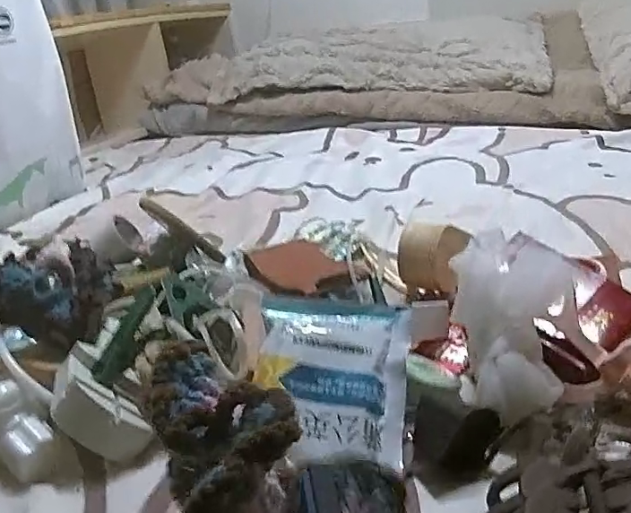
Q: How far does the camera sit from the spot at pixel <287, 75>?
Options: 38.0 centimeters | 62.7 centimeters | 103.7 centimeters | 171.3 centimeters
A: 103.7 centimeters
Q: Give me the depth of the spot at pixel <471, 116>.
Options: 168.7 centimeters | 92.0 centimeters
A: 92.0 centimeters
Q: When you look at this photo, can you tell me which of the two, the spot at pixel <156, 22> or the spot at pixel <302, 204>, is positioned farther away from the camera that took it?
Options: the spot at pixel <302, 204> | the spot at pixel <156, 22>
A: the spot at pixel <156, 22>
Q: Could you estimate how far the spot at pixel <151, 139> is from the camera?
Options: 78.4 centimeters | 117.3 centimeters
A: 117.3 centimeters
Q: Please estimate how far the spot at pixel <471, 116> lies from the spot at pixel <327, 2>.
Options: 68.2 centimeters | 38.2 centimeters
A: 68.2 centimeters
Q: What's the distance from my viewpoint to the spot at pixel <327, 2>?
Options: 267.5 centimeters | 71.9 centimeters | 138.7 centimeters
A: 138.7 centimeters
Q: Can you estimate how far the spot at pixel <630, 267> is from the spot at pixel <302, 204>?
Options: 59.4 centimeters | 35.6 centimeters
A: 35.6 centimeters
Q: The spot at pixel <630, 267> is how far from the camera?
Options: 35.7 centimeters | 16.6 centimeters | 7.7 centimeters | 3.6 centimeters
A: 35.7 centimeters
